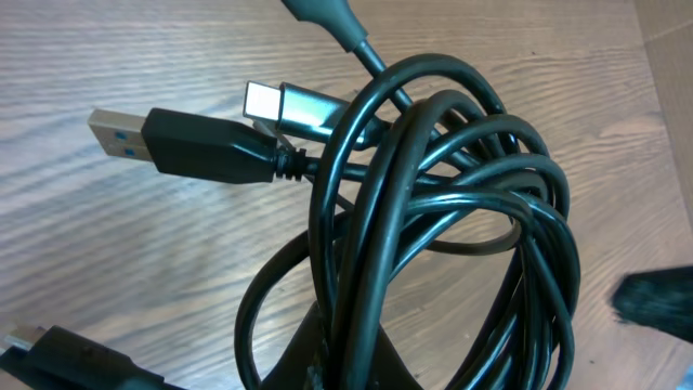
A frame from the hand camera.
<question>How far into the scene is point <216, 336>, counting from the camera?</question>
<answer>230 millimeters</answer>
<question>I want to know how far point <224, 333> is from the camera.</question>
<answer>233 millimeters</answer>
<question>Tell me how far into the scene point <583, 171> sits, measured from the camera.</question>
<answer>490 millimeters</answer>
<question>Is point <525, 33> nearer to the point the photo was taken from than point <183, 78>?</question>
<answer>no</answer>
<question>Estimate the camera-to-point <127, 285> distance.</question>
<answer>209 millimeters</answer>
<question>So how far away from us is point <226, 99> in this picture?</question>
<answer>251 millimeters</answer>
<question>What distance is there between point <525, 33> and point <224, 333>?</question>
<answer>489 millimeters</answer>
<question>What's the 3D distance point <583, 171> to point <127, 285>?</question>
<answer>548 millimeters</answer>
